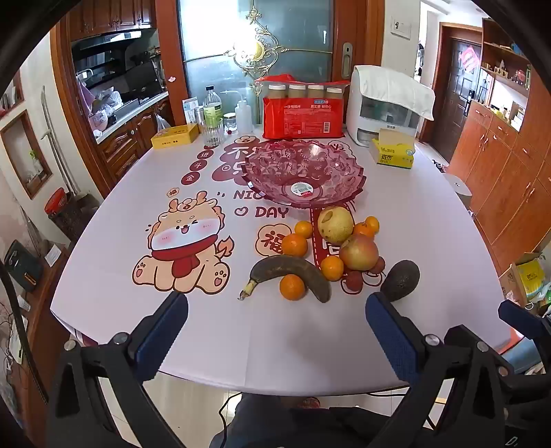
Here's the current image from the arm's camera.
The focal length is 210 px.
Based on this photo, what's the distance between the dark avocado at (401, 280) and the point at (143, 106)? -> 214.0 centimetres
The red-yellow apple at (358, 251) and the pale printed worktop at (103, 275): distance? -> 51.5 centimetres
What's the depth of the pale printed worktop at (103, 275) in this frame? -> 34.9 centimetres
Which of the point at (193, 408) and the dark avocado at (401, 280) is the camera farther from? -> the point at (193, 408)
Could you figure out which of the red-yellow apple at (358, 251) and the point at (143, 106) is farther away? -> the point at (143, 106)
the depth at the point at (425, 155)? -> 67.4 centimetres
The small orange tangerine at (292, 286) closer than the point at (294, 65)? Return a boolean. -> true
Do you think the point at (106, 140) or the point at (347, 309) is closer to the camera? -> the point at (347, 309)
